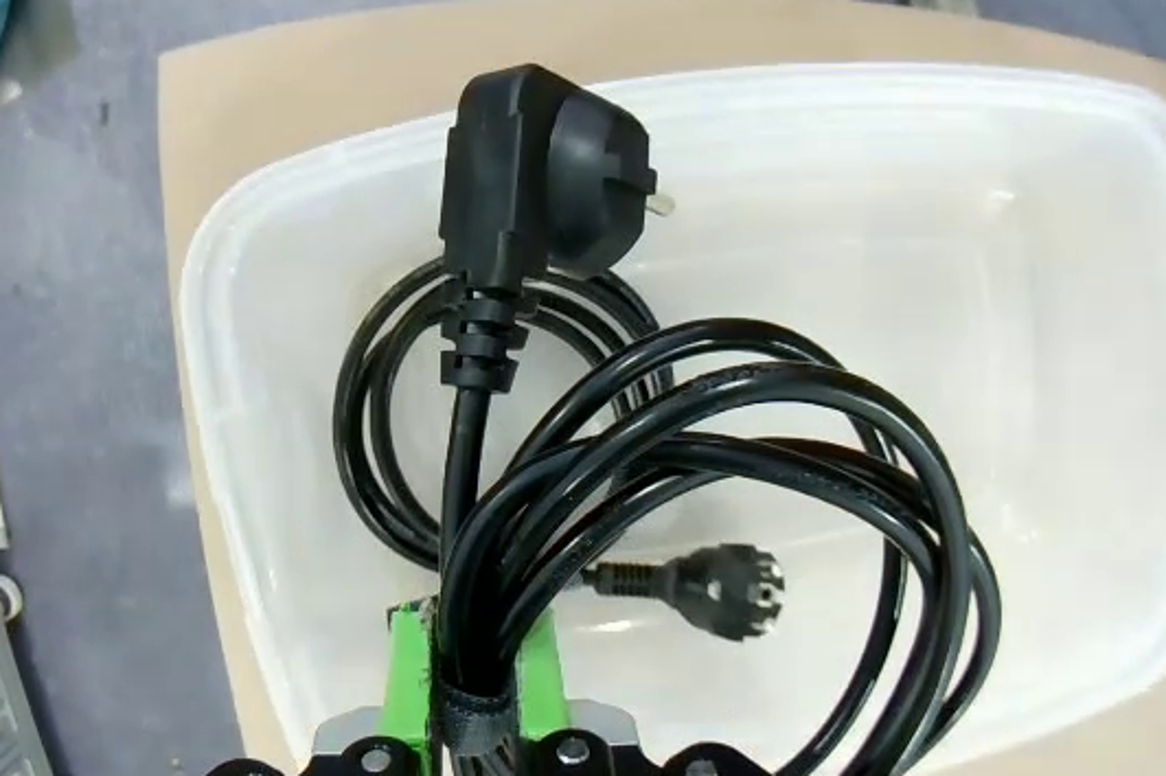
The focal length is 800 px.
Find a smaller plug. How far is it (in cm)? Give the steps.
Position in the image: (726, 590)
Endpoints: (597, 591), (783, 591)
Apparent size = 783 - 597 = 186 px
Physical size ≈ 6.9 cm
Distance from the camera = focal length × physical size / apparent size = 800 × 6.9 / 186 = 29.7 cm
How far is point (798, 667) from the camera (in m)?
0.34
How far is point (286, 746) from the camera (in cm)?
36.9
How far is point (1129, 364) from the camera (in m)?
0.23
